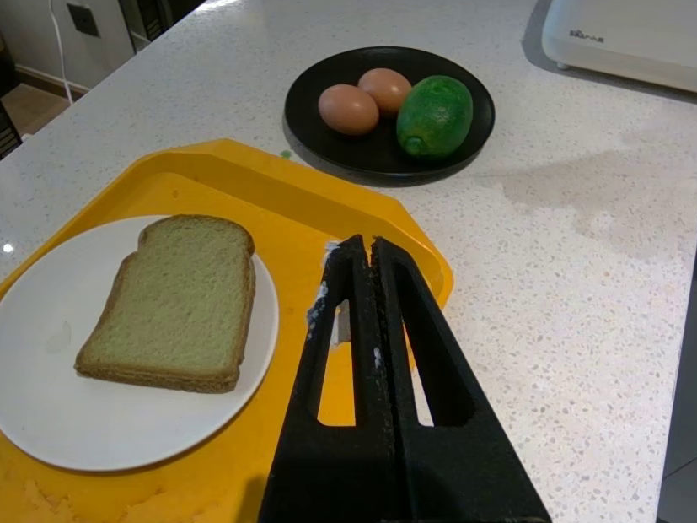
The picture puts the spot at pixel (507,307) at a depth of 42.2 cm.
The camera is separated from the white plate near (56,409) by 34.2 cm.
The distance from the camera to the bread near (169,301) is 38.0 cm.
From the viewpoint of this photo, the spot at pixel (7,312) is 38.1 cm away.
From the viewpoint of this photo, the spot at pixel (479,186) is 50.5 cm away.
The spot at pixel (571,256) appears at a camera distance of 45.6 cm.
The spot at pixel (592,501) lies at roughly 33.4 cm from the camera.
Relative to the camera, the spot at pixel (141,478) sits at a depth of 32.7 cm.
